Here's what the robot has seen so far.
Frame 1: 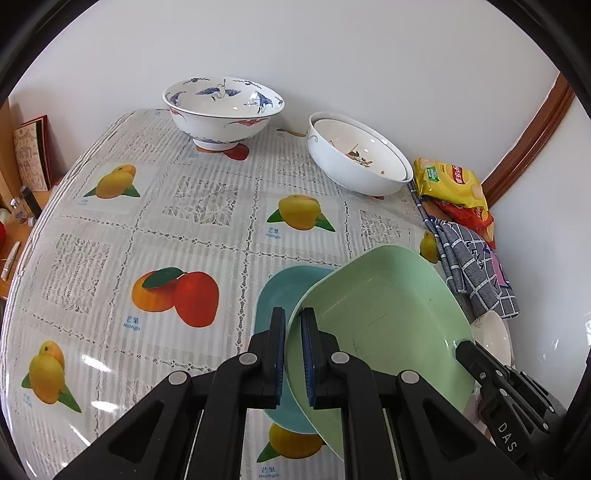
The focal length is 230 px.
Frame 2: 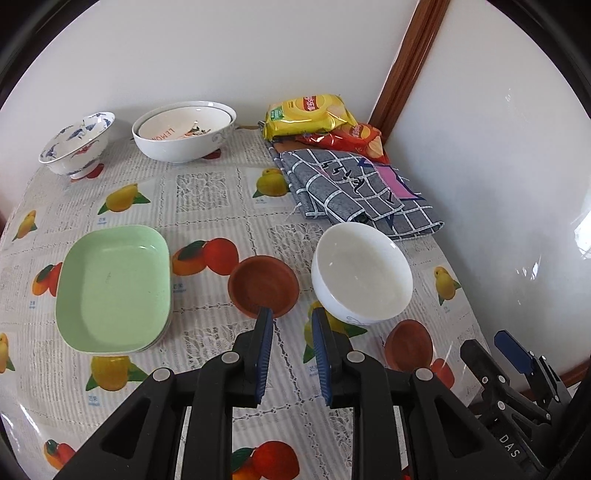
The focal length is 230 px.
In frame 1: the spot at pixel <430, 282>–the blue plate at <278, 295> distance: 4.9 in.
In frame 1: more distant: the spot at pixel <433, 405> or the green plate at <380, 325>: The green plate at <380, 325>.
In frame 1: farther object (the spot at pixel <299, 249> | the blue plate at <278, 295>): The spot at pixel <299, 249>.
